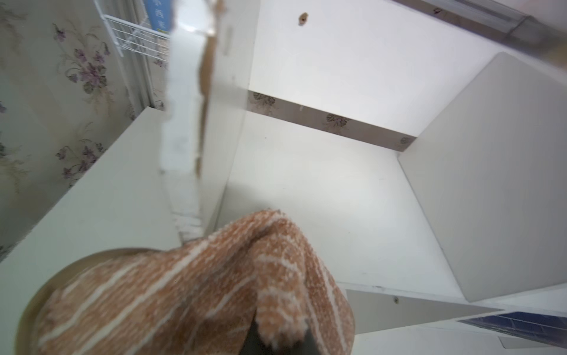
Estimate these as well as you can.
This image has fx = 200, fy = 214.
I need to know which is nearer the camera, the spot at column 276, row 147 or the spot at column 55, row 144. spot at column 276, row 147
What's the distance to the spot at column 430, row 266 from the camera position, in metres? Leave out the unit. 0.142
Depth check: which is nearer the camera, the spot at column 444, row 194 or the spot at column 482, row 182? spot at column 482, row 182
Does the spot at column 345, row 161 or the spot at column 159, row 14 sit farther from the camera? spot at column 159, row 14
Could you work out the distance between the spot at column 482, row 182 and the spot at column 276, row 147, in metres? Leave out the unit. 0.150
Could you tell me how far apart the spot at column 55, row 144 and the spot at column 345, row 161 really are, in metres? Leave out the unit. 0.515
